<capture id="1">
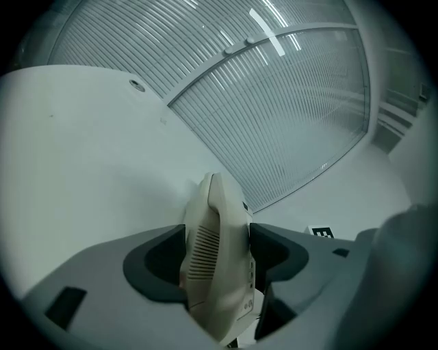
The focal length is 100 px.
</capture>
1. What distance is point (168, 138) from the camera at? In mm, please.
Estimated at 257 mm.
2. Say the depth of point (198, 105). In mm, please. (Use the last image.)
Close to 402 mm.
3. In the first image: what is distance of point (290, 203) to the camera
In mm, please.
828 mm from the camera.
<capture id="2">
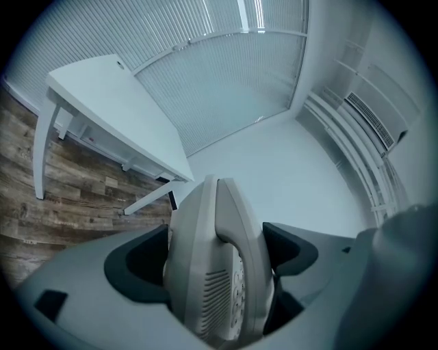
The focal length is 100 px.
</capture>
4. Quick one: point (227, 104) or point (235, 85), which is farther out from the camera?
Probably point (227, 104).
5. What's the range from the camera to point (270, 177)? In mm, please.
It's 1233 mm away.
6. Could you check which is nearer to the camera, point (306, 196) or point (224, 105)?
Point (224, 105), by the look of it.
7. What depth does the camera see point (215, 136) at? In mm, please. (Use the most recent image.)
It's roughly 1305 mm from the lens.
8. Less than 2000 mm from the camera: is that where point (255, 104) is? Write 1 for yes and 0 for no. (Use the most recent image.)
1
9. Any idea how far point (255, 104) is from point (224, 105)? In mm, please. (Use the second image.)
roughly 424 mm
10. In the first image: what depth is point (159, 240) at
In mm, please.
52 mm.
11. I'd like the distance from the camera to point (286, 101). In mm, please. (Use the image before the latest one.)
About 407 mm.
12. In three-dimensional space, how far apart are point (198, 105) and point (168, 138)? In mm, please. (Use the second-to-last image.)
About 260 mm, straight-line.
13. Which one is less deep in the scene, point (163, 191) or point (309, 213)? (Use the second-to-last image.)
Point (163, 191) is nearer.
